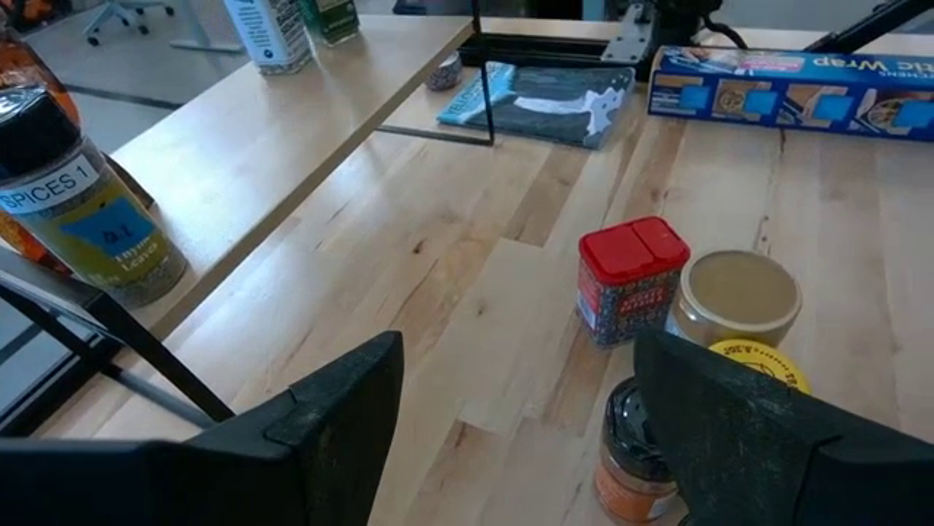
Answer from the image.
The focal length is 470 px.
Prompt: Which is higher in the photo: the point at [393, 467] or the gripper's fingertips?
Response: the gripper's fingertips

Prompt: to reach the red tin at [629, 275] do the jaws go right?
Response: yes

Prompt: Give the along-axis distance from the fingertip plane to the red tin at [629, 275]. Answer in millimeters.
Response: 193

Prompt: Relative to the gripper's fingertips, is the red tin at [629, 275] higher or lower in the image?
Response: higher

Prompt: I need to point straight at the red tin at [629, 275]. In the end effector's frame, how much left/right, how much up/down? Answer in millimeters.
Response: right by 94 / down by 56

